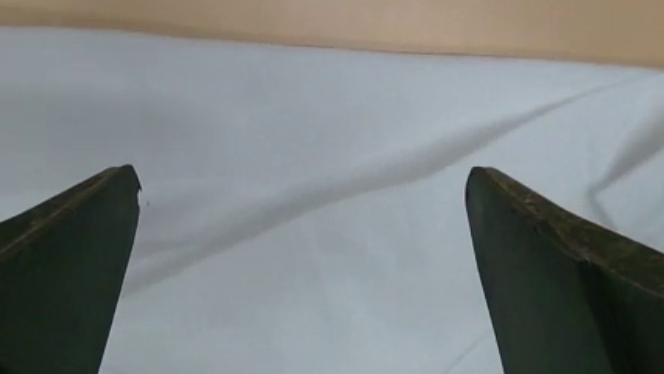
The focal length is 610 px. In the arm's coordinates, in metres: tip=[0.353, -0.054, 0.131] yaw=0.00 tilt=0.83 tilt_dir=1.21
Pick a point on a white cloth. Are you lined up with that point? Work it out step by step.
White cloth: pixel (301, 303)
Going straight down, the gripper lands at: (214, 120)
Error right in the image ~ 0.038 m
Error up in the image ~ -0.088 m
Image right, in the arm's axes = (cos(yaw), sin(yaw)) = (cos(0.00), sin(0.00)) = (1.000, 0.000)
Image up, in the arm's axes = (-sin(yaw), cos(yaw)) = (0.000, 1.000)
Move = error right * image right + error up * image up = 0.038 * (1.000, 0.000) + (-0.088) * (0.000, 1.000) = (0.038, -0.088) m
New position = tip + move = (0.353, -0.054) + (0.038, -0.088) = (0.391, -0.142) m
Distance to move = sqrt(0.038**2 + (-0.088)**2) = 0.096 m
Lined up (within 0.02 m)? 0.096 >= 0.02, so no
